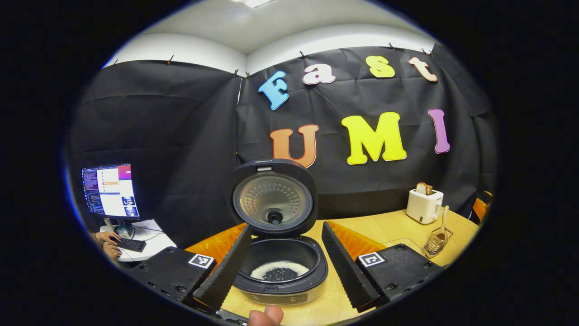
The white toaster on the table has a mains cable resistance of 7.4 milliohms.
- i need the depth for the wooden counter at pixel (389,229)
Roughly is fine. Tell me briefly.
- About 44 centimeters from the camera.
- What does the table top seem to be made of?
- The table top seems to be made of light-coloured wood.
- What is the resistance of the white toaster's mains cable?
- The toaster's mains cable has a resistance of 7.4 milliohms.
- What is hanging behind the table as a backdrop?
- Black cloth hangs behind the table, with colourful letters on it.
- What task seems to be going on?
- Opening or closing a rice cooker
